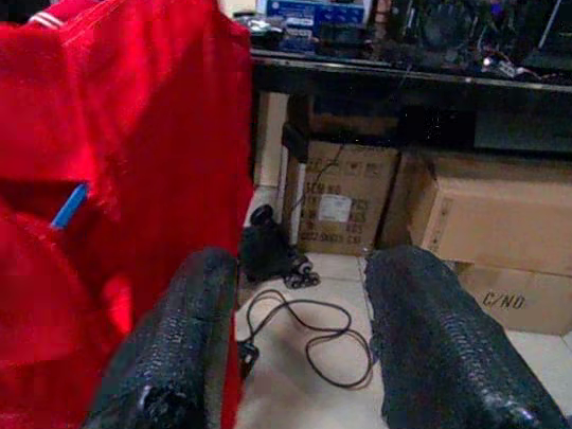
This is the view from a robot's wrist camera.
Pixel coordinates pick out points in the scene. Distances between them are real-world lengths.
est. distance point x=379, y=31 to point x=340, y=167 - 35.4 centimeters
point x=459, y=51 observed depth - 89.7 centimeters
point x=465, y=363 distance from point x=553, y=351 - 118.4 centimeters
point x=340, y=167 range from camera - 115.3 centimeters
